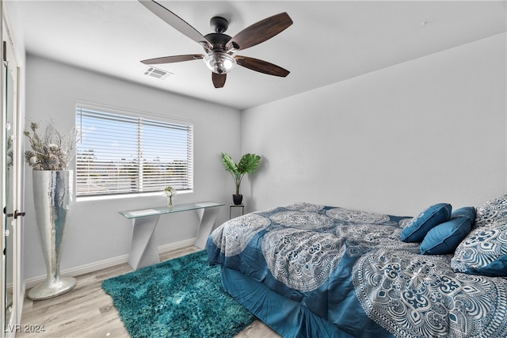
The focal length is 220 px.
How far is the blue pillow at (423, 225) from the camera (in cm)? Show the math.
Edge pixels: (402, 241), (450, 204)
Physical size ≈ 45.6 cm
Size in pixels = √((450 - 402)² + (241 - 204)²) = 61 px
Depth = focal length × physical size / size in pixels = 220 × 45.6 / 61 = 164.5 cm
